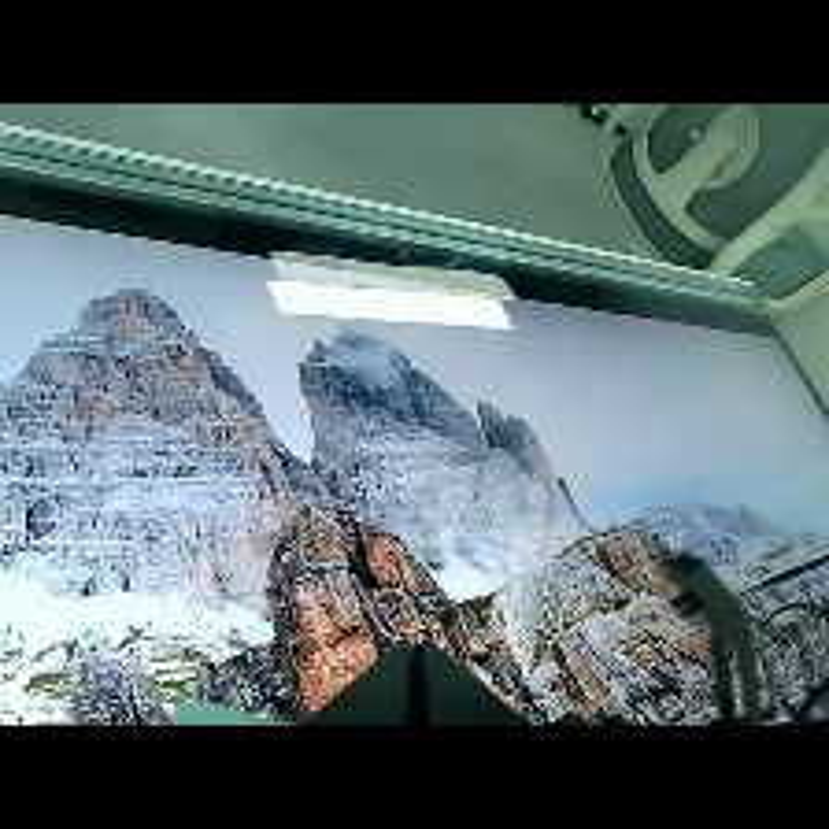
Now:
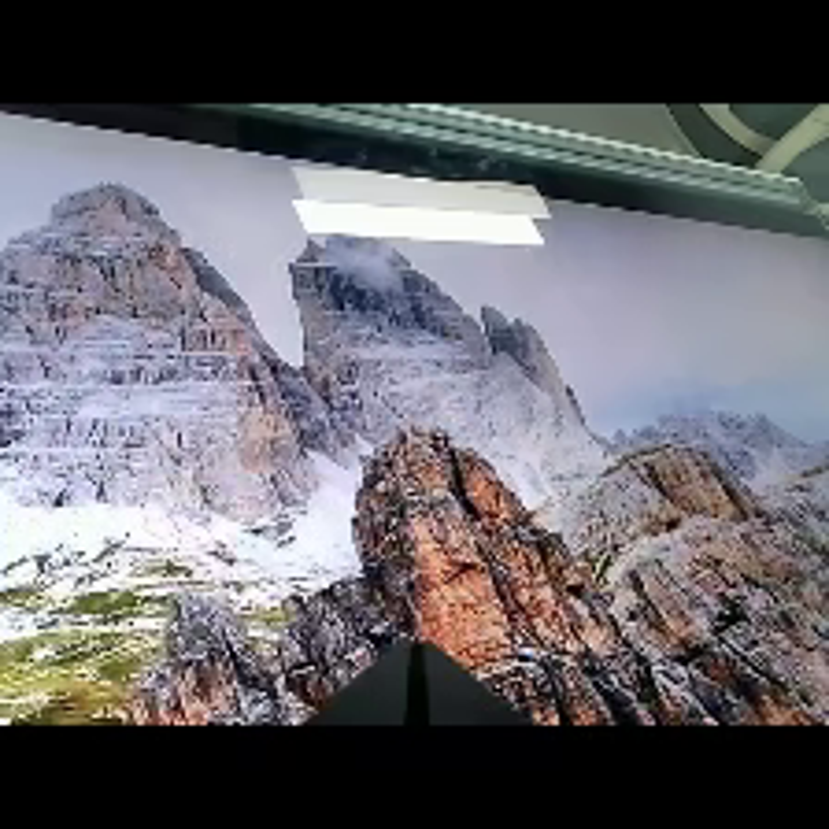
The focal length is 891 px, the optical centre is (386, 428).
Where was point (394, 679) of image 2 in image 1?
on the gripper
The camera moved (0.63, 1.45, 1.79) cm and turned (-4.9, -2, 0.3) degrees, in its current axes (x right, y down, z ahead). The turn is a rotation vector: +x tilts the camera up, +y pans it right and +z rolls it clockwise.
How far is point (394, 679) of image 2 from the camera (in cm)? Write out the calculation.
Match in image 1: it moves with the camera, so can't triangulate
Estimated depth ≈ 11.6 cm
